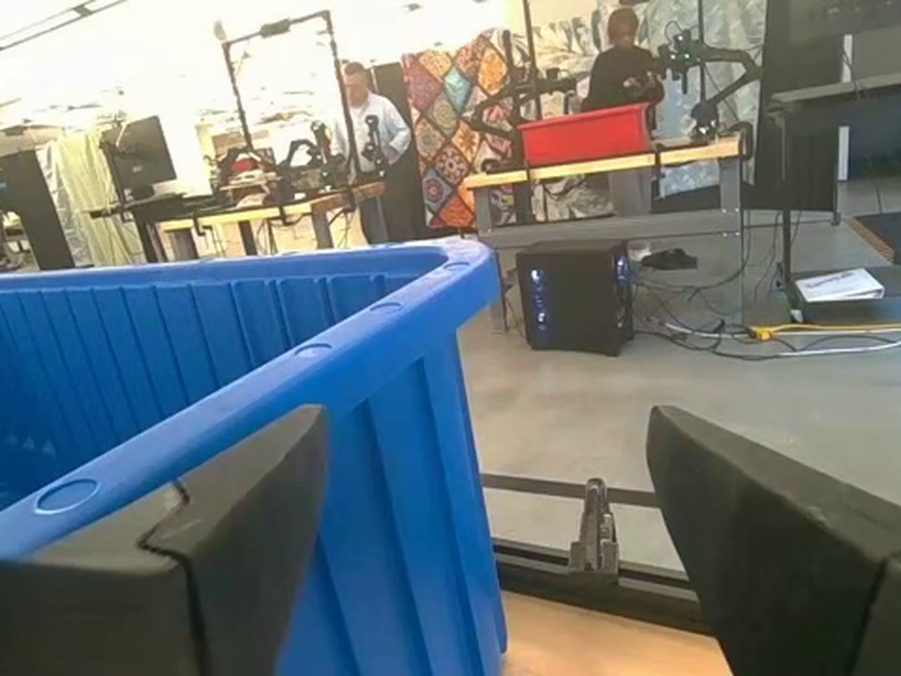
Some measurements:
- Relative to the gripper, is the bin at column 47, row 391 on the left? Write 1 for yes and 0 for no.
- 1
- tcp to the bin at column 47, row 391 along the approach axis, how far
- About 27.7 cm
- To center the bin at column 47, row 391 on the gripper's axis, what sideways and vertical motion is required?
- Left: 27.9 cm and down: 12.6 cm
